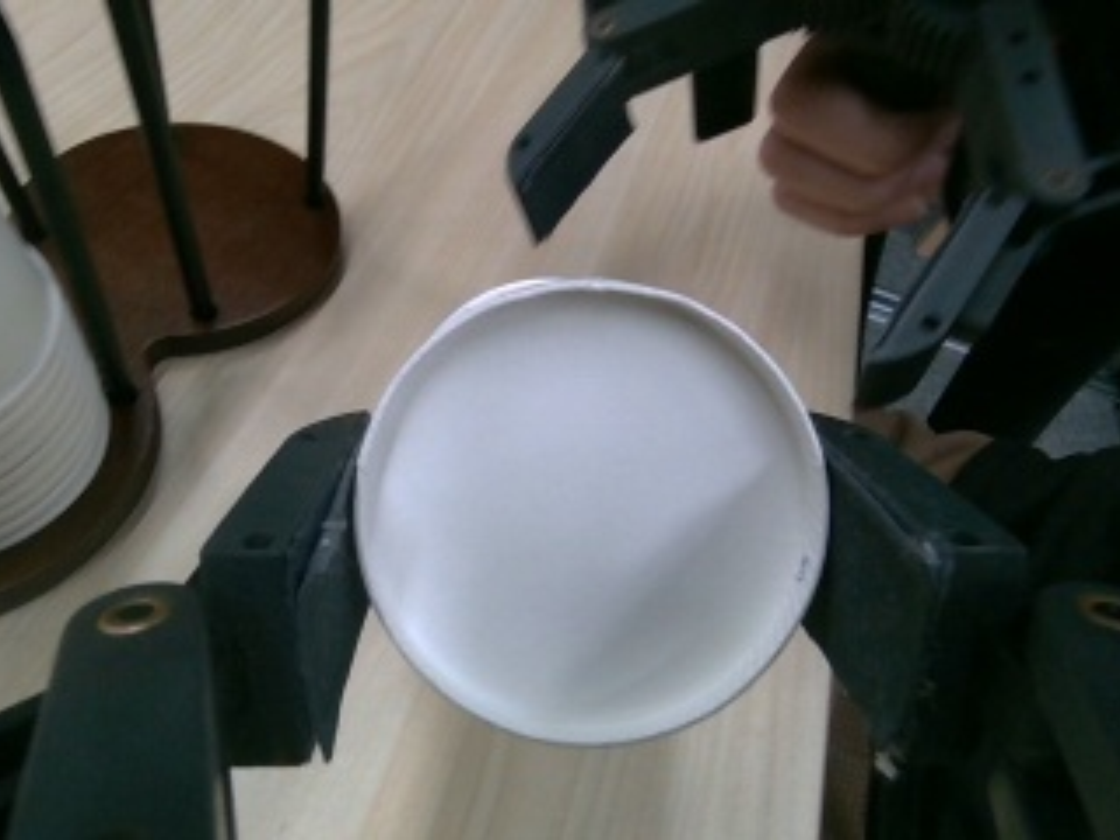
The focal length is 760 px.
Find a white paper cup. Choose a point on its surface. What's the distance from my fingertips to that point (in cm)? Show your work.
Where the fingertips would meet: pixel (569, 471), depth: about 11.4 cm
White paper cup: pixel (593, 491), depth: about 8.6 cm
Ahead = object depth - fingertip depth = 8.6 - 11.4 = -2.8 cm
Right of the fingertips: about 0.0 cm
Down from the fingertips: about 0.1 cm
Total distance = sqrt(ahead^2 + right^2 + down^2) = sqrt((-2.8)^2 + 0.0^2 + 0.1^2) = 2.8 cm
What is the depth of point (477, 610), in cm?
8.6
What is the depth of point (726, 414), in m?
0.086
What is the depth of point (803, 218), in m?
0.229
